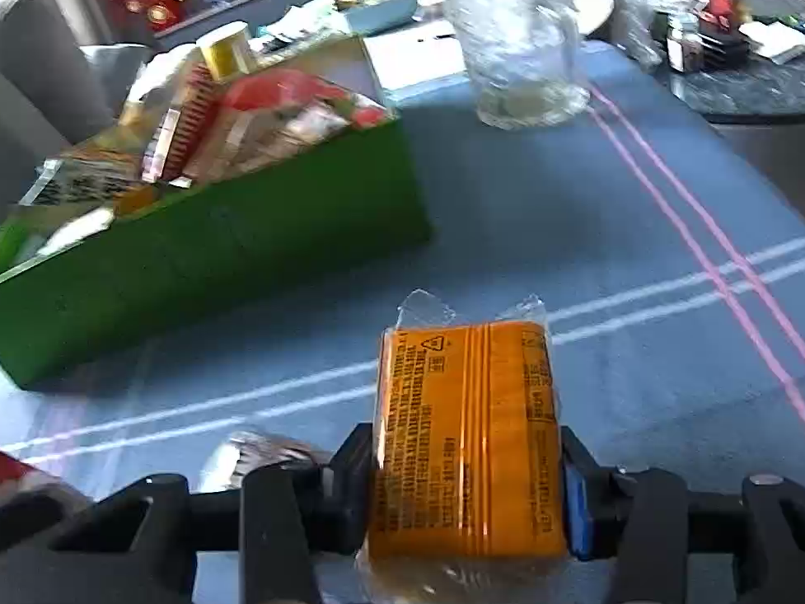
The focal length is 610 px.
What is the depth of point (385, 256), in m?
0.304
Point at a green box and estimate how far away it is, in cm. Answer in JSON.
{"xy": [343, 203], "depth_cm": 28.2}
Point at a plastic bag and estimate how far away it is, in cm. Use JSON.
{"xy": [466, 523], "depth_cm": 10.2}
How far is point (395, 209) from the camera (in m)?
0.290
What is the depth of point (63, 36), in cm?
57.8
